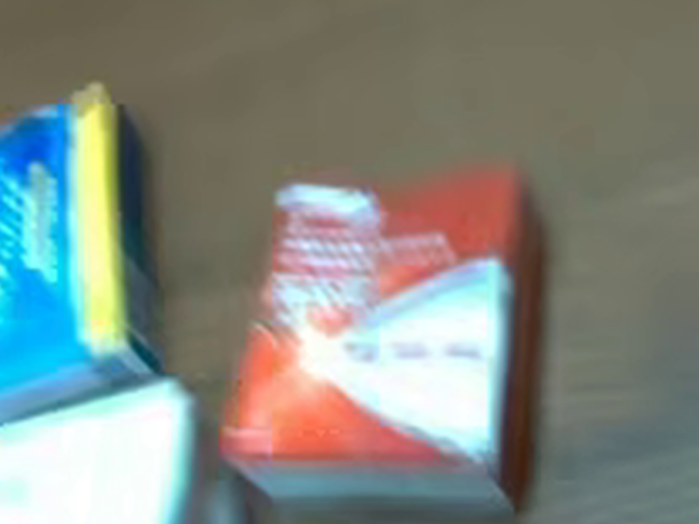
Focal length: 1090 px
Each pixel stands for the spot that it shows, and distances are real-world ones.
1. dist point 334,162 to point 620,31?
Roughly 4.0 inches
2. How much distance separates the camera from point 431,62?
Roughly 15.0 inches
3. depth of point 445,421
Roughly 10.4 inches
